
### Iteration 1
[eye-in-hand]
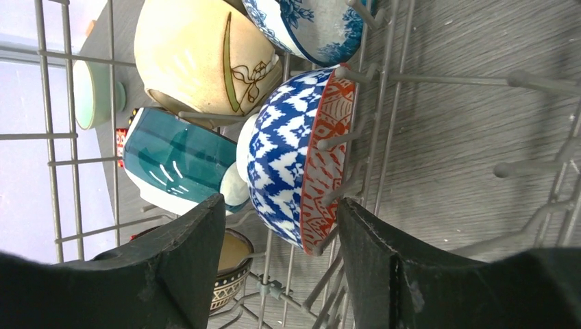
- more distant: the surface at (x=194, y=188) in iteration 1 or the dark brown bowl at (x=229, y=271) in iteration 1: The dark brown bowl at (x=229, y=271) in iteration 1.
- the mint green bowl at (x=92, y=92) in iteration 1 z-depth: 18 inches.

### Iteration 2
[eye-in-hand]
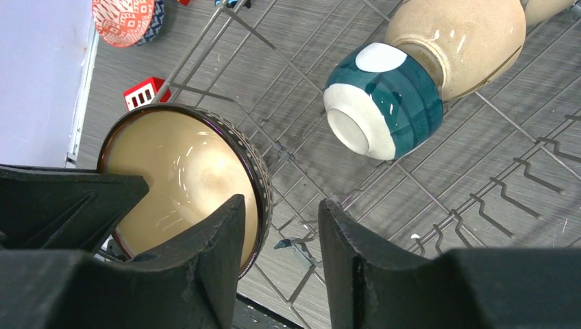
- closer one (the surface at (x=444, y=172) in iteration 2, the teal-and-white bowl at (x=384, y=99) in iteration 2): The teal-and-white bowl at (x=384, y=99) in iteration 2.

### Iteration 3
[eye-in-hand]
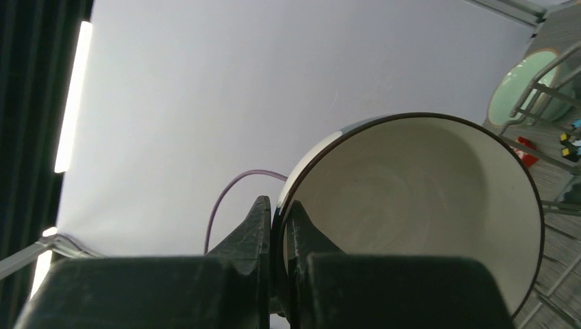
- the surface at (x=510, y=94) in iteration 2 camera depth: 13 inches.
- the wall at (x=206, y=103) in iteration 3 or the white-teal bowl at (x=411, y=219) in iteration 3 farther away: The wall.

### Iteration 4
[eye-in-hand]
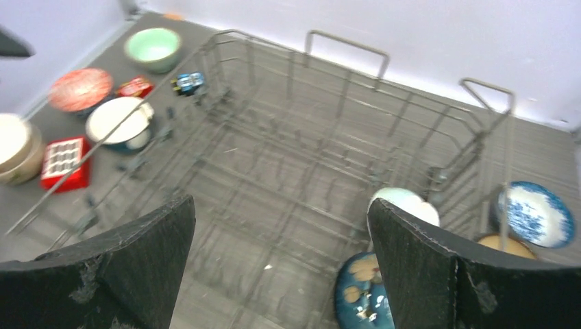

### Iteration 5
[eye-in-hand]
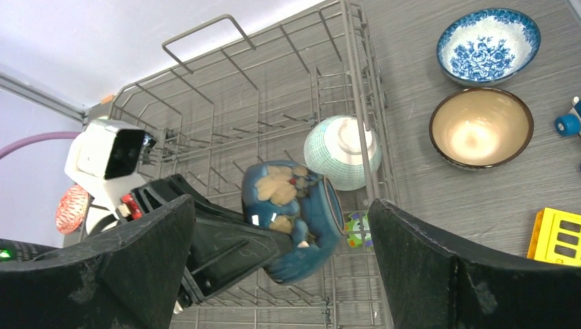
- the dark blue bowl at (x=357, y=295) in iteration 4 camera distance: 14 inches.
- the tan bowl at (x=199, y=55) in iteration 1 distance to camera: 7 inches.
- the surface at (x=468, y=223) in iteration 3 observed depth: 6 inches.
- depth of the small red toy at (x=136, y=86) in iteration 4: 26 inches.
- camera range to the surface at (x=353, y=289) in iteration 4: 14 inches.
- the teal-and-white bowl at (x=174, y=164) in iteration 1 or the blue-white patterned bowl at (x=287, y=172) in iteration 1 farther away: The teal-and-white bowl.
